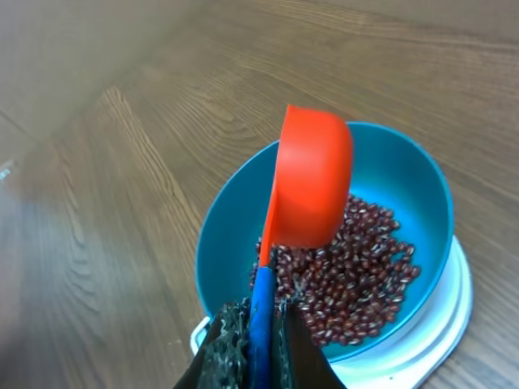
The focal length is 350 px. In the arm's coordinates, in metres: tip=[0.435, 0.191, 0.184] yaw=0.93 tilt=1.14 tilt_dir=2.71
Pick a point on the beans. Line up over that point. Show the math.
Beans: at (356, 282)
Going straight down, the gripper lands at: (271, 321)
Error right in the image ≈ 0.001 m
Error up in the image ≈ 0.068 m
Image right, in the arm's axes = (cos(yaw), sin(yaw)) = (cos(0.93), sin(0.93)) = (0.598, 0.802)
Image up, in the arm's axes = (-sin(yaw), cos(yaw)) = (-0.802, 0.598)
Move = error right × image right + error up × image up = 0.001 × (0.598, 0.802) + 0.068 × (-0.802, 0.598) = (-0.054, 0.041) m
New position = tip + move = (0.435, 0.191) + (-0.054, 0.041) = (0.381, 0.232) m
Length of the move = √((-0.054)² + 0.041²) = 0.068 m
Already lined up (within 0.02 m)? 0.068 ≥ 0.02, so no
